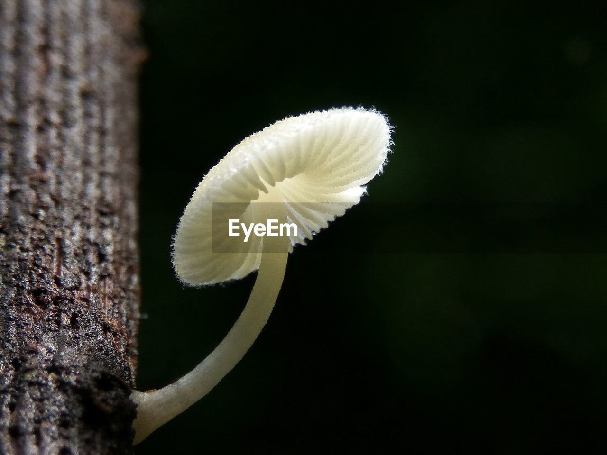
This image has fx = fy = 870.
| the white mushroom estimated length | 15 mm |
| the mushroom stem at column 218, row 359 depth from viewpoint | 34 mm |
